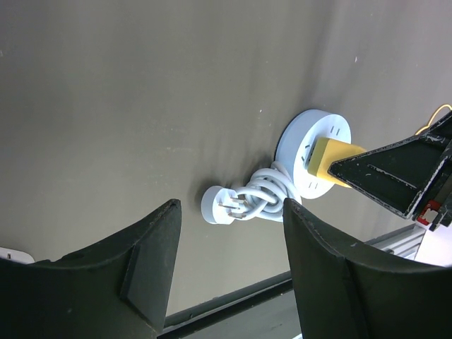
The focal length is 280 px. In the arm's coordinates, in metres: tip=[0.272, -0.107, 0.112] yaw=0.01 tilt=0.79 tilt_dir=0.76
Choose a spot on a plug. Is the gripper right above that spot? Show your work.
Plug: at (222, 206)
Where the gripper would land: (159, 158)
Offset right in the image: about 0.046 m
Offset up in the image: about -0.049 m
Image right, in the arm's axes = (cos(yaw), sin(yaw)) = (cos(0.01), sin(0.01)) = (1.000, 0.010)
Image up, in the arm's axes = (-sin(yaw), cos(yaw)) = (-0.010, 1.000)
Move = offset right * image right + offset up * image up = 0.046 * (1.000, 0.010) + (-0.049) * (-0.010, 1.000) = (0.046, -0.049) m
New position = tip + move = (0.272, -0.107) + (0.046, -0.049) = (0.318, -0.156) m
Distance to move = sqrt(0.046^2 + (-0.049)^2) = 0.067 m
Lined up (within 0.02 m)? 0.067 >= 0.02, so no
